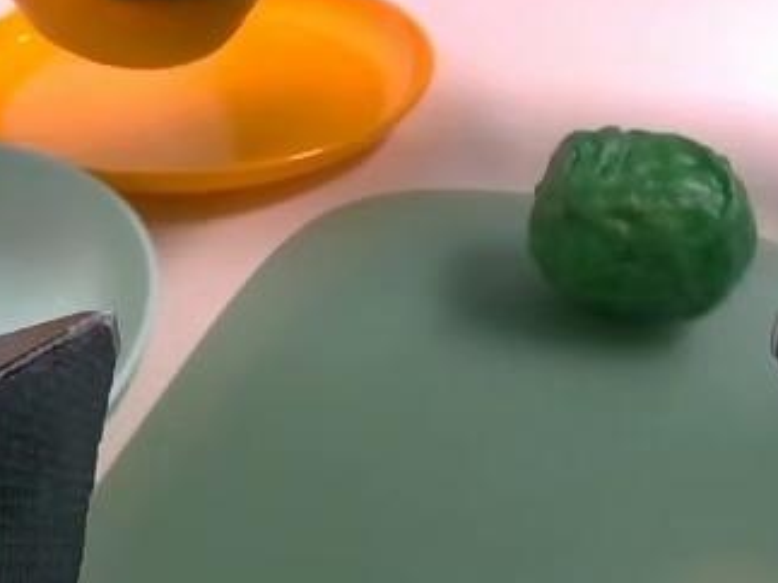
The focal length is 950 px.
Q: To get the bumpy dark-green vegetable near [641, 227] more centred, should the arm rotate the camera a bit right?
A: Yes
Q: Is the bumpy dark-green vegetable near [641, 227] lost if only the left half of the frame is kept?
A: Yes
